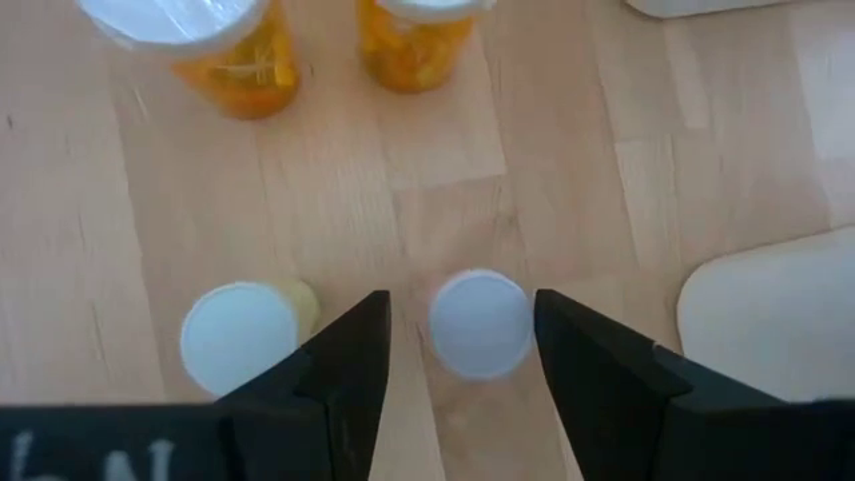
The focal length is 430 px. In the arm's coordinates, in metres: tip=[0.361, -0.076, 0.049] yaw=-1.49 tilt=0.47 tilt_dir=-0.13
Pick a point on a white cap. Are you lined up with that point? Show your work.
White cap: at (482, 322)
Where the gripper would land: (470, 314)
Offset right in the image ≈ 0.002 m
Offset up in the image ≈ -0.002 m
Image right, in the arm's axes = (cos(yaw), sin(yaw)) = (cos(-1.49), sin(-1.49)) = (0.081, -0.997)
Image up, in the arm's axes = (-sin(yaw), cos(yaw)) = (0.997, 0.081)
Move = offset right * image right + offset up * image up = 0.002 * (0.081, -0.997) + (-0.002) * (0.997, 0.081) = (-0.002, -0.002) m
Goal = tip + move = (0.361, -0.076) + (-0.002, -0.002) = (0.359, -0.078) m
Distance to move = sqrt((-0.002)^2 + (-0.002)^2) = 0.003 m
Lined up (within 0.02 m)? 0.003 < 0.02, so yes
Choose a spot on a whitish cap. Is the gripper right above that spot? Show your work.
Whitish cap: at (185, 27)
Where the gripper would land: (470, 314)
Offset right in the image ≈ -0.068 m
Offset up in the image ≈ 0.065 m
Image right, in the arm's axes = (cos(yaw), sin(yaw)) = (cos(-1.49), sin(-1.49)) = (0.081, -0.997)
Image up, in the arm's axes = (-sin(yaw), cos(yaw)) = (0.997, 0.081)
Move = offset right * image right + offset up * image up = -0.068 * (0.081, -0.997) + 0.065 * (0.997, 0.081) = (0.059, 0.073) m
Goal = tip + move = (0.361, -0.076) + (0.059, 0.073) = (0.420, -0.003) m
Distance to move = sqrt(0.059^2 + 0.073^2) = 0.094 m
Lined up (within 0.02 m)? 0.094 >= 0.02, so no
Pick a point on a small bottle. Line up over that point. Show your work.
Small bottle: at (414, 31)
Where the gripper would land: (470, 314)
Offset right in the image ≈ -0.015 m
Offset up in the image ≈ 0.077 m
Image right, in the arm's axes = (cos(yaw), sin(yaw)) = (cos(-1.49), sin(-1.49)) = (0.081, -0.997)
Image up, in the arm's axes = (-sin(yaw), cos(yaw)) = (0.997, 0.081)
Move = offset right * image right + offset up * image up = -0.015 * (0.081, -0.997) + 0.077 * (0.997, 0.081) = (0.076, 0.021) m
Goal = tip + move = (0.361, -0.076) + (0.076, 0.021) = (0.437, -0.055) m
Distance to move = sqrt(0.076^2 + 0.021^2) = 0.079 m
Lined up before moving (within 0.02 m)? 0.079 >= 0.02, so no
